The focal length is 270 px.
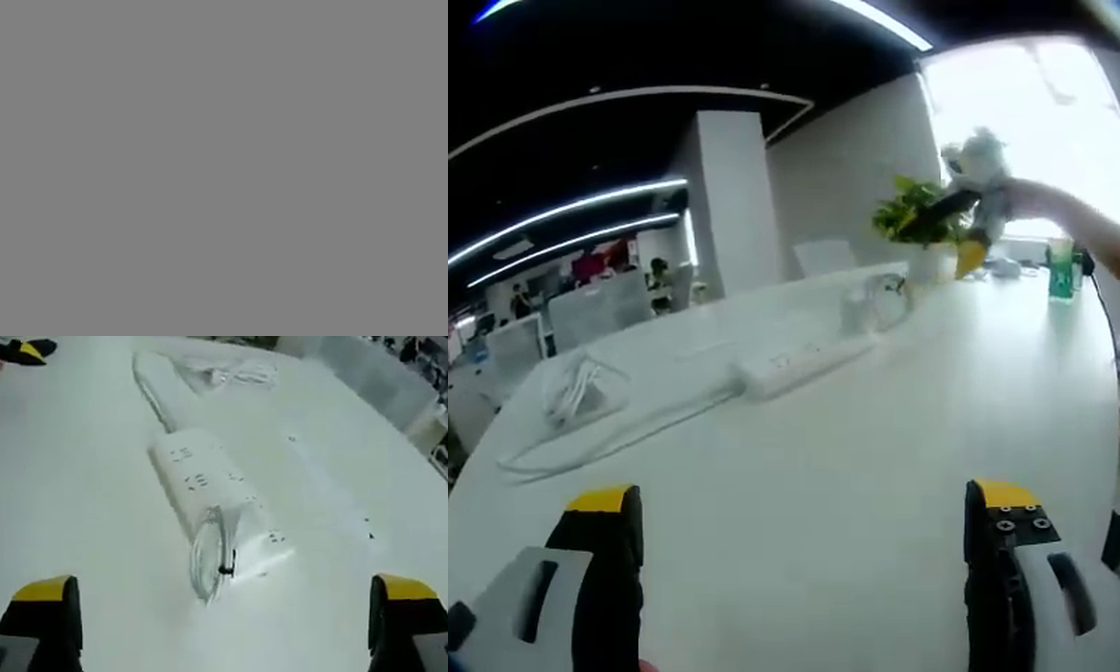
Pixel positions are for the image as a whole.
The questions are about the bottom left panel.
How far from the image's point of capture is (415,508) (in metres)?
0.483

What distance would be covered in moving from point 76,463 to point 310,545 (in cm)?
30.6

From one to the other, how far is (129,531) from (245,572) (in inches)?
4.86

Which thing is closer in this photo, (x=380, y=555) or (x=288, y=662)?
(x=288, y=662)

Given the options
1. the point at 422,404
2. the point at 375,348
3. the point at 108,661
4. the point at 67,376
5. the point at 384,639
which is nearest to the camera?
the point at 384,639

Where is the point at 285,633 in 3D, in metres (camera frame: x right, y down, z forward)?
(0.060, 0.131, 0.245)

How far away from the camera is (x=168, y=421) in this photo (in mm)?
397

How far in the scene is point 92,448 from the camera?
0.317 meters

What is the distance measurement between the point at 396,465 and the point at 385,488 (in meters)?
0.157

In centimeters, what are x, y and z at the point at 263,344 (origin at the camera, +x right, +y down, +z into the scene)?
(47.9, -188.1, 279.0)

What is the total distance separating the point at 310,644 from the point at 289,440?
0.352 metres

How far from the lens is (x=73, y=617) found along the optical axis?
0.283 feet

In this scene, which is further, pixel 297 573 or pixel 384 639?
pixel 297 573

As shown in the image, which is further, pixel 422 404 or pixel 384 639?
pixel 422 404

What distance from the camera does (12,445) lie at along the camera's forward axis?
0.879 ft

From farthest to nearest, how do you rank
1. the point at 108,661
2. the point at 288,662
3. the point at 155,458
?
the point at 155,458
the point at 288,662
the point at 108,661

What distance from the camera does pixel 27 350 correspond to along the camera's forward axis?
26.9 centimetres

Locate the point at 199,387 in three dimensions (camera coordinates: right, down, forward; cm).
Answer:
(-4.9, -22.7, 49.7)

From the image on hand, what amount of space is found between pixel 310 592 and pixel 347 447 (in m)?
0.386

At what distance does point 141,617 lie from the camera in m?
0.217

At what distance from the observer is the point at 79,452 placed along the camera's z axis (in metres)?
0.304

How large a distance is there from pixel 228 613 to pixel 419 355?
4845 mm

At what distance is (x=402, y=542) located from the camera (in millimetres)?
395
